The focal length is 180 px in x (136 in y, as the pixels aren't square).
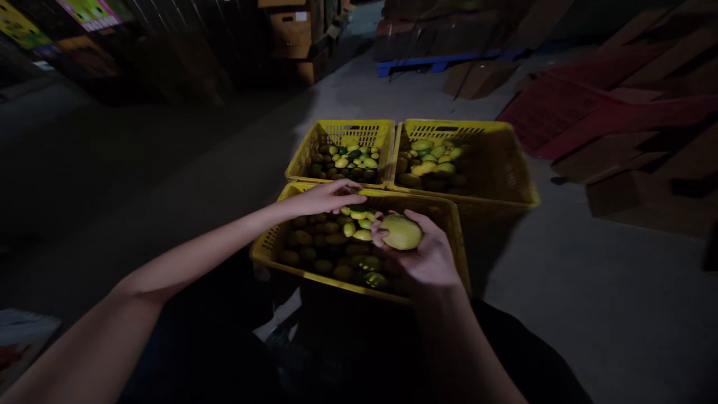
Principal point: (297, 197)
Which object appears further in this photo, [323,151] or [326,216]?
[323,151]

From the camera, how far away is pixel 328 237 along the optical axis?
63.2 cm

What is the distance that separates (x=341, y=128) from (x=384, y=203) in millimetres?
573

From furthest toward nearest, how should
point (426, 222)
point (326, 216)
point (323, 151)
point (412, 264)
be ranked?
1. point (323, 151)
2. point (326, 216)
3. point (426, 222)
4. point (412, 264)

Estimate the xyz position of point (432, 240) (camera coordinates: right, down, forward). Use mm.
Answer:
(165, 69, 217)

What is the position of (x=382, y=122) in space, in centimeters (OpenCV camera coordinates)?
(37.9, -45.1, 79.5)

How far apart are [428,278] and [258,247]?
0.41m

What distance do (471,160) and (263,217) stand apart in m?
0.94

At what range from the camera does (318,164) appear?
919 mm

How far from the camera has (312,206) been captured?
0.766 ft

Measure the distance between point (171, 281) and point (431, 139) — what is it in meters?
1.06

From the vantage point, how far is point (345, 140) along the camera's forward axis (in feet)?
3.05

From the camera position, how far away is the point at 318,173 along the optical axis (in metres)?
0.90

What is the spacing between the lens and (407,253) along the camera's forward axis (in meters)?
0.23

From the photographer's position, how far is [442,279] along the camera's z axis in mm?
187

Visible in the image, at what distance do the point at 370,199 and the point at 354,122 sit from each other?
52.6cm

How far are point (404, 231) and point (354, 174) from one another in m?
0.68

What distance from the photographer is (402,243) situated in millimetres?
229

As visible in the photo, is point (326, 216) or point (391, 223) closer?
point (391, 223)

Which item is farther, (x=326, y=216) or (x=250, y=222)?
(x=326, y=216)

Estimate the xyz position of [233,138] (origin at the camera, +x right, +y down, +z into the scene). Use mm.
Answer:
(-565, -693, 1570)

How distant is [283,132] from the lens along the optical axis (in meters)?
1.52

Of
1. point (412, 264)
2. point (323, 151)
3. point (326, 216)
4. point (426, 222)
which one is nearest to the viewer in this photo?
point (412, 264)
